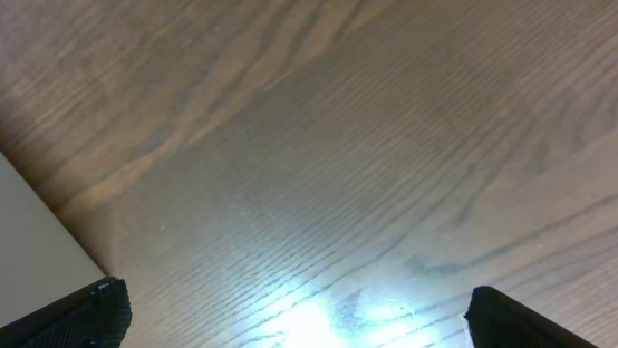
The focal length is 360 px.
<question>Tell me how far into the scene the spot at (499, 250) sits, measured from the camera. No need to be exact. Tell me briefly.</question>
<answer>The spot at (499, 250) sits about 308 millimeters away.</answer>
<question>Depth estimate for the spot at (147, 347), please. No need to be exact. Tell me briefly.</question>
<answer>Maybe 312 millimeters.</answer>
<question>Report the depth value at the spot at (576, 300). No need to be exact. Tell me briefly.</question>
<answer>Somewhere near 315 millimeters.</answer>
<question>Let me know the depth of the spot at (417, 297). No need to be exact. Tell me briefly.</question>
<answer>About 311 millimeters.</answer>
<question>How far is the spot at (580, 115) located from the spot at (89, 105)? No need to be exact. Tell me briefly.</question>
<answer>394 millimeters or so.</answer>
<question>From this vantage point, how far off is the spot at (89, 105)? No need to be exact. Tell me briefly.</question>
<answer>The spot at (89, 105) sits about 285 millimeters away.</answer>
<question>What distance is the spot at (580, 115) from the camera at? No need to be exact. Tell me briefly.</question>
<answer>Its depth is about 295 millimeters.</answer>
